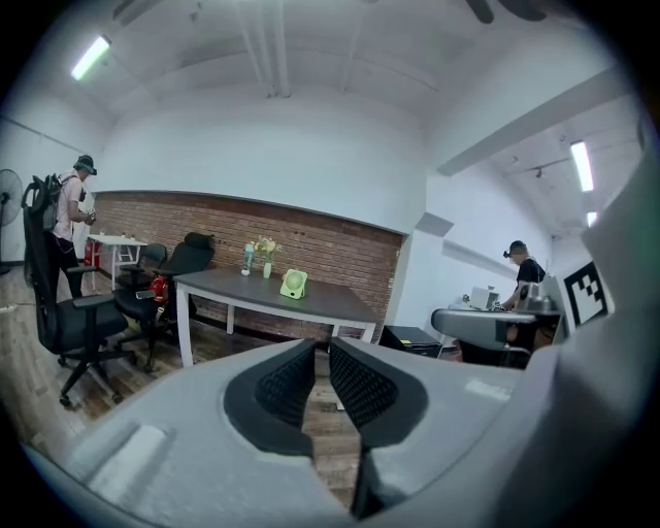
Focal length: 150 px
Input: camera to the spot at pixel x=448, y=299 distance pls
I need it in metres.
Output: 1.59
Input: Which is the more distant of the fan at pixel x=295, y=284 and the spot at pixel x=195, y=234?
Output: spot at pixel x=195, y=234
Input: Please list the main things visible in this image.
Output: Gripper, tables, office chairs, people, flowers, fans, ceiling lights
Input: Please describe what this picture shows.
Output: A gripper's fingers are in the foreground of a room with white walls and a brick lower section, where two people wearing headgear stand on either side and a dark-topped table holds several objects.
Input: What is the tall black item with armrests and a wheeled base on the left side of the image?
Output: An office chair
